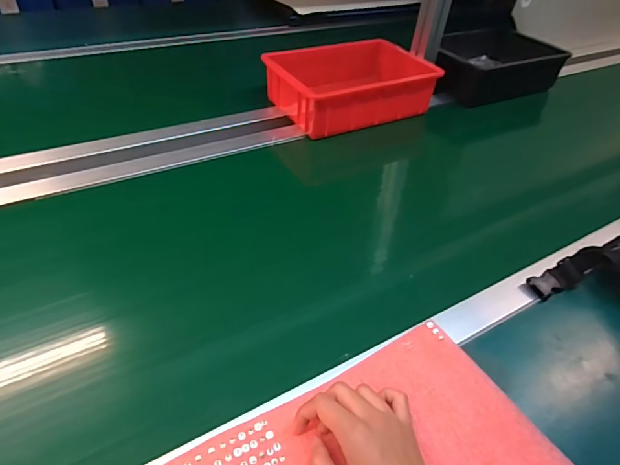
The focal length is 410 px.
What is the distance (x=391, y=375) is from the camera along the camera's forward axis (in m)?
0.38

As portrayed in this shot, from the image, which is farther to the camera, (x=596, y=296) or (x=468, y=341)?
(x=596, y=296)

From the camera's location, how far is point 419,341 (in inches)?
16.01

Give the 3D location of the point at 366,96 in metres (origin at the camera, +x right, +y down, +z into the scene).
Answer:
(0.101, -0.241, 0.727)

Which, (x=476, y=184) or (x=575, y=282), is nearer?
(x=575, y=282)

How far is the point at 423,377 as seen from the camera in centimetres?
38.1

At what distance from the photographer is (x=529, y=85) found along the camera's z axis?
1.01 metres

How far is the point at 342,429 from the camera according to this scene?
29.9cm

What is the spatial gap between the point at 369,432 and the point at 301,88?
56.2 centimetres

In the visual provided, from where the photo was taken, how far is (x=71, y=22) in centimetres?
206.6

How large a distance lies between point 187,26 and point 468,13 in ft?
5.25

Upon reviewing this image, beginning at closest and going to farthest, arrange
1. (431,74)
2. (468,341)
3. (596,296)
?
(468,341)
(596,296)
(431,74)

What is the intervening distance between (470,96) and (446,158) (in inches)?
16.96

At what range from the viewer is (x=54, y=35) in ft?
6.78

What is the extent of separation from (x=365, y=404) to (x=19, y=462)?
28.7cm

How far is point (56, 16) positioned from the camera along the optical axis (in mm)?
2025

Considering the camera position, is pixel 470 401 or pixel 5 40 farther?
pixel 5 40

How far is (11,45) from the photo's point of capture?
6.620ft

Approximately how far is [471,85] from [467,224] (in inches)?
33.42

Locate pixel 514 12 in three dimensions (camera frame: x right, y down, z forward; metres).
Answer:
(0.508, -0.545, 1.012)

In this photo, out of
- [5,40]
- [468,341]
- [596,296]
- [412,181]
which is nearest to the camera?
[468,341]

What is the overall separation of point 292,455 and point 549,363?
10.99 inches

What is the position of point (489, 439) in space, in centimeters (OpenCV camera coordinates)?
(15.3, 17.6, 34.8)
